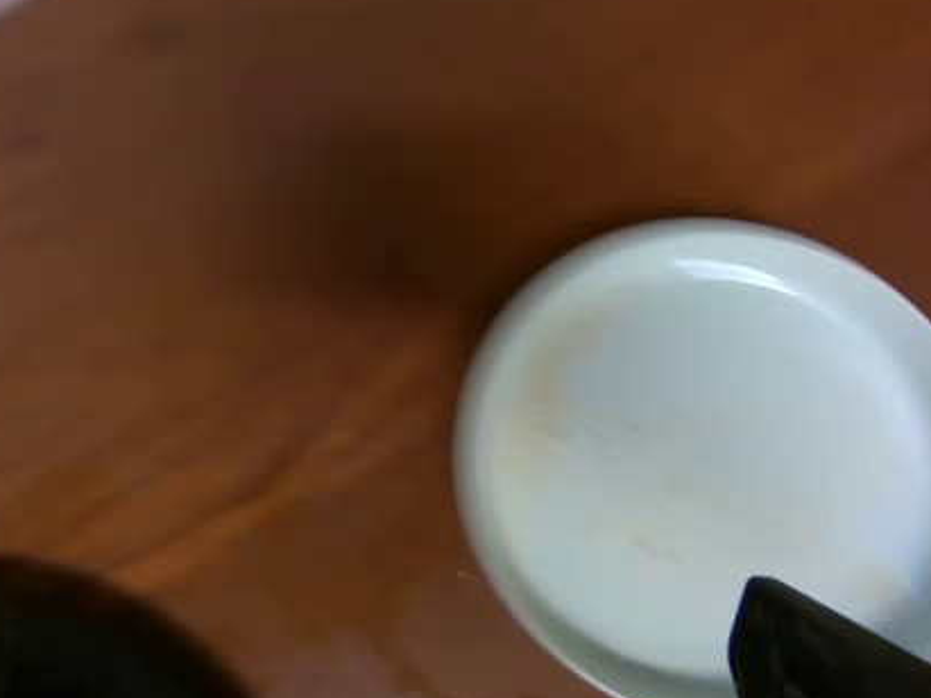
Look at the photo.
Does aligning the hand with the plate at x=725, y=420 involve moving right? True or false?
True.

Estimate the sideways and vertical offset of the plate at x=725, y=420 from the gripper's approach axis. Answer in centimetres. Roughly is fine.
Right by 15 centimetres, down by 7 centimetres.

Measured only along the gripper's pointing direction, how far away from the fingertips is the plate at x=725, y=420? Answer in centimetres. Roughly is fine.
19 centimetres.

